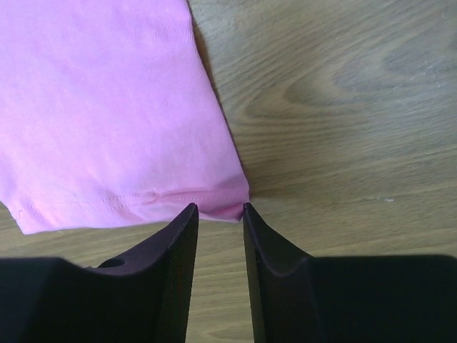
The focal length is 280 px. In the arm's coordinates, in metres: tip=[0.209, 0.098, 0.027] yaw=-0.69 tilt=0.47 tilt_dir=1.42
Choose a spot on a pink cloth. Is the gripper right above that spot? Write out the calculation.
Pink cloth: at (115, 136)
Spot straight below the gripper: (225, 197)
Offset right in the picture ≈ -0.064 m
Offset up in the picture ≈ 0.033 m
Picture right, in the arm's axes = (cos(yaw), sin(yaw)) = (cos(-0.69), sin(-0.69)) = (0.771, -0.637)
Picture up, in the arm's axes = (-sin(yaw), cos(yaw)) = (0.637, 0.771)
Move = offset right × picture right + offset up × picture up = -0.064 × (0.771, -0.637) + 0.033 × (0.637, 0.771) = (-0.028, 0.066) m
New position = tip + move = (0.209, 0.098) + (-0.028, 0.066) = (0.181, 0.164) m
Length of the move = √((-0.028)² + 0.066²) = 0.072 m
Lined up (within 0.02 m)? 0.072 ≥ 0.02, so no
